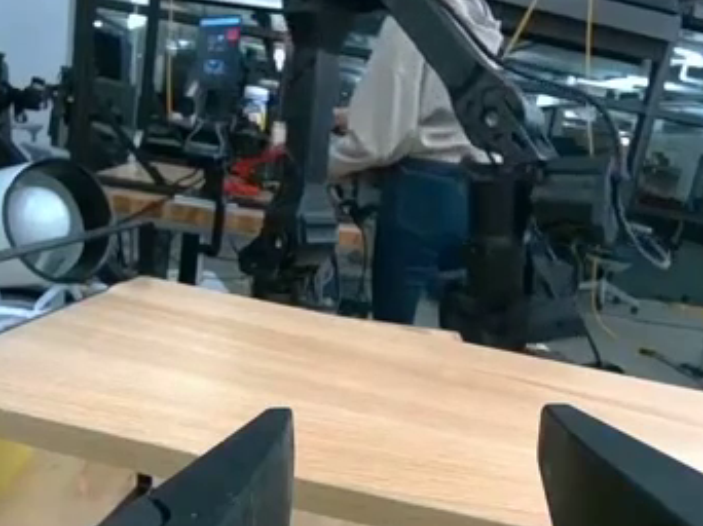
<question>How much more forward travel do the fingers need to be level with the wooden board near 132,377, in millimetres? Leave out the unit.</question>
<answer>152</answer>
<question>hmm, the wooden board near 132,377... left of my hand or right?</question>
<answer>left</answer>
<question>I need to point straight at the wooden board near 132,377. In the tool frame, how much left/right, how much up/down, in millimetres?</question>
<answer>106 to the left and 56 down</answer>
